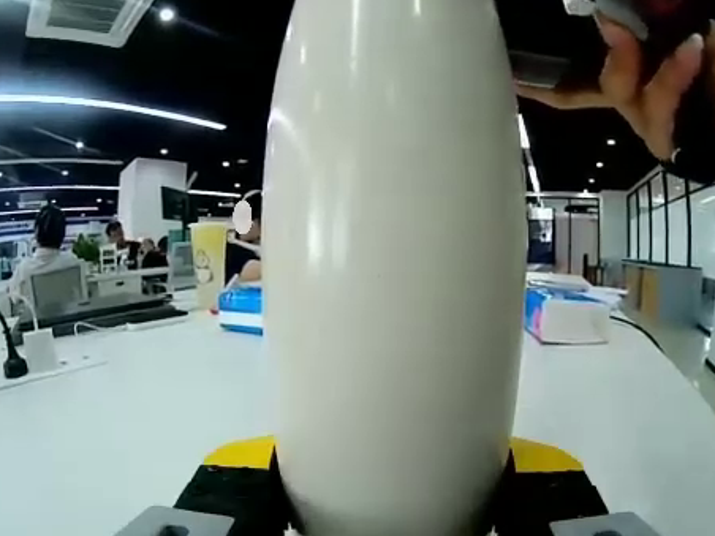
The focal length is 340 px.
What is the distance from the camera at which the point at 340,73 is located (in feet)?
0.189

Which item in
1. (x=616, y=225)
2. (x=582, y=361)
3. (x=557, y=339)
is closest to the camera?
(x=582, y=361)

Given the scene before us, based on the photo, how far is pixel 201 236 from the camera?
637mm

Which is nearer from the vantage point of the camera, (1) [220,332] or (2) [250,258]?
(1) [220,332]

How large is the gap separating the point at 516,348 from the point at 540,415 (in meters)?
0.178

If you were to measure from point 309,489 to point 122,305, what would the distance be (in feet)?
1.974

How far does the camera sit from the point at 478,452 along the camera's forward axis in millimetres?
60

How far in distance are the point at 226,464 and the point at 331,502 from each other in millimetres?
38

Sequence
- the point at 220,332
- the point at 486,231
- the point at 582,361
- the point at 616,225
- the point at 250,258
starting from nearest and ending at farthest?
the point at 486,231 → the point at 582,361 → the point at 220,332 → the point at 250,258 → the point at 616,225

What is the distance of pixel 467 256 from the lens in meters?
0.057

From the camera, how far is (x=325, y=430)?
0.061 meters

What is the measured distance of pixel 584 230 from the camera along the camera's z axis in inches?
200.13

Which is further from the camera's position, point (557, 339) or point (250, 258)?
point (250, 258)

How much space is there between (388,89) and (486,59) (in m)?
0.026

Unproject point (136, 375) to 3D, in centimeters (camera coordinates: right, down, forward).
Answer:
(-23.4, 10.5, 28.0)

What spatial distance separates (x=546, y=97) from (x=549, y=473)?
167 millimetres

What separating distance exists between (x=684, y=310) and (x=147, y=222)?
7.899 meters

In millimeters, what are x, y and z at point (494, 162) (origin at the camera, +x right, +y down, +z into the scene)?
(26, -21, 59)

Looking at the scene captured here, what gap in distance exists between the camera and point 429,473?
2.24 inches

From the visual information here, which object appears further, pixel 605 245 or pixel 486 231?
pixel 605 245

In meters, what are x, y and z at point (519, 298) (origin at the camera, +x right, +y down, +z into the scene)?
(0.034, 0.006, 0.065)

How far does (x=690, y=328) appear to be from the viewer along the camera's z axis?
8.491 ft

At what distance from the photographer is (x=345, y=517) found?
0.059m
